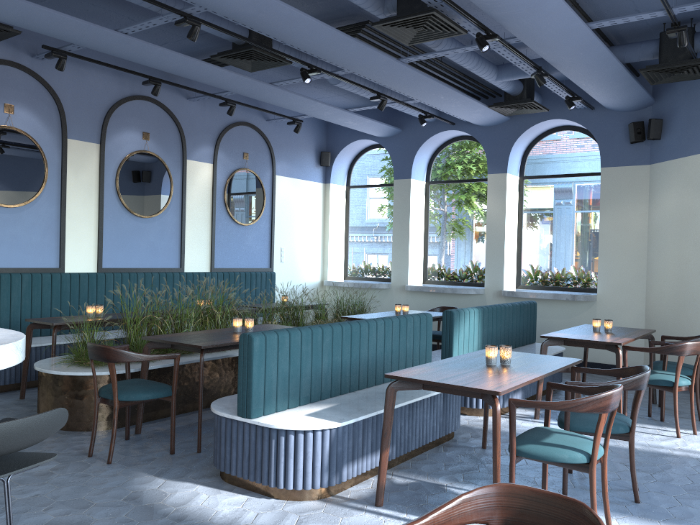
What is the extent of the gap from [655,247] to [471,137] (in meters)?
3.33

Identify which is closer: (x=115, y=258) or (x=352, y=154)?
(x=115, y=258)

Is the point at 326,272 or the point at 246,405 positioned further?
the point at 326,272

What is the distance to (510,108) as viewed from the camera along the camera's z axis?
848cm

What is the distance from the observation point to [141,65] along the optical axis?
8021 mm

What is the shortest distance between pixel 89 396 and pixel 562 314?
6.22m

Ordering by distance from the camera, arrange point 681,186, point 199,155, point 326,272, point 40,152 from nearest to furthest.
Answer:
point 40,152
point 681,186
point 199,155
point 326,272

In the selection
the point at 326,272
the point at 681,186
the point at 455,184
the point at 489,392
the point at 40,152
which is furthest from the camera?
the point at 326,272

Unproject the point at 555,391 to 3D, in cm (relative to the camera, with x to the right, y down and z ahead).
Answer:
(225, 141, 700)

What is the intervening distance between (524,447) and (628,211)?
19.2ft

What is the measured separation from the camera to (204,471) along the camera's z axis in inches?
162

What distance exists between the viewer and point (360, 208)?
11.3 meters

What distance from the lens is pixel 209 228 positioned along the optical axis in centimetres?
901

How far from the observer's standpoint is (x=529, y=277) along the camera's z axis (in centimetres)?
951

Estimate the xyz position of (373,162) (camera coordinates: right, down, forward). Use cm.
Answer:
(41, -175, 1114)

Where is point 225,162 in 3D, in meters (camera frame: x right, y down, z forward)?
(-1.80, -1.44, 9.22)

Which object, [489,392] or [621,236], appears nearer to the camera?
[489,392]

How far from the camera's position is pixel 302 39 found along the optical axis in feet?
19.1

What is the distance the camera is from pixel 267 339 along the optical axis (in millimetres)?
3814

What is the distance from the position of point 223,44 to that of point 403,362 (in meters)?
4.63

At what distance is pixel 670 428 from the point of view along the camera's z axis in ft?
18.2

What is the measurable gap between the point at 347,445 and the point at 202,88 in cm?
645

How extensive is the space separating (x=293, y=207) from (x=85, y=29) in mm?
5060
